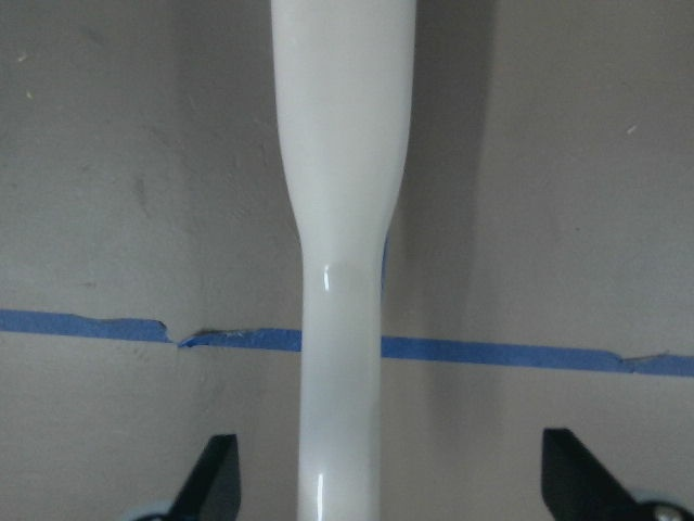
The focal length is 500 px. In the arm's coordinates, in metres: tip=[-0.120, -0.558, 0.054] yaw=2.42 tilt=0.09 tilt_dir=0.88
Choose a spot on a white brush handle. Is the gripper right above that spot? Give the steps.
White brush handle: pixel (343, 51)
Spot straight below the gripper: (386, 443)
Offset right in the picture ≈ -0.011 m
Offset up in the picture ≈ 0.117 m
Picture right, in the arm's axes = (cos(yaw), sin(yaw)) = (cos(2.42), sin(2.42)) = (-0.751, 0.661)
Picture up, in the arm's axes = (-sin(yaw), cos(yaw)) = (-0.661, -0.751)
Move = offset right × picture right + offset up × picture up = -0.011 × (-0.751, 0.661) + 0.117 × (-0.661, -0.751) = (-0.069, -0.095) m
Target = tip + move = (-0.120, -0.558) + (-0.069, -0.095) = (-0.189, -0.653) m
Length of the move = √((-0.069)² + (-0.095)²) = 0.117 m
Lined up (within 0.02 m)? 0.117 ≥ 0.02, so no
